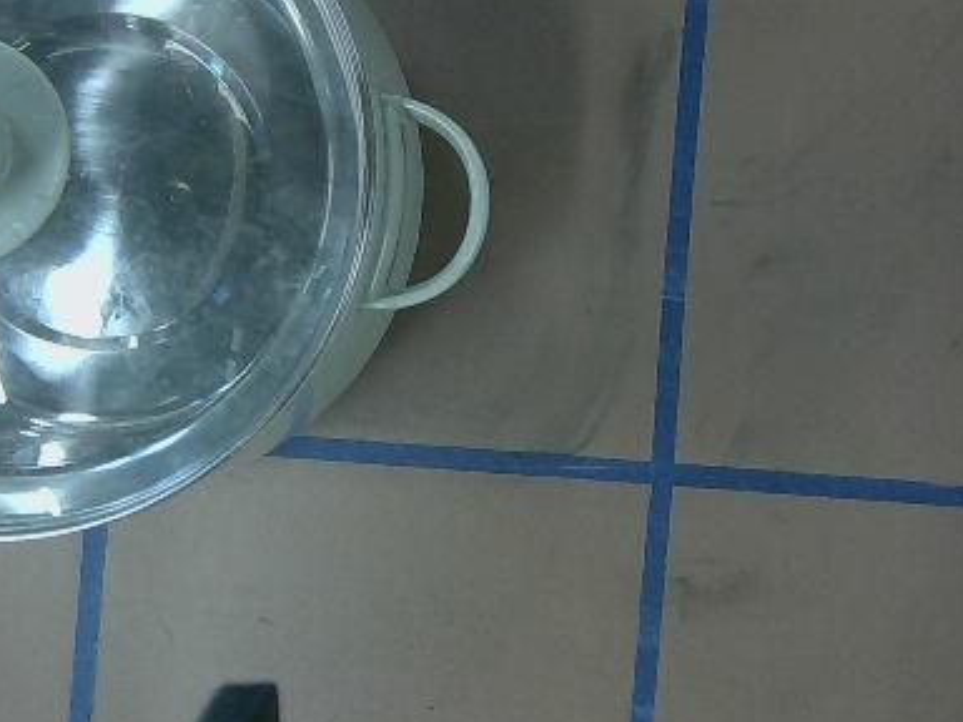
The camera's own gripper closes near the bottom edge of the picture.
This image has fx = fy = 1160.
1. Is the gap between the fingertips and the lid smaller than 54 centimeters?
yes
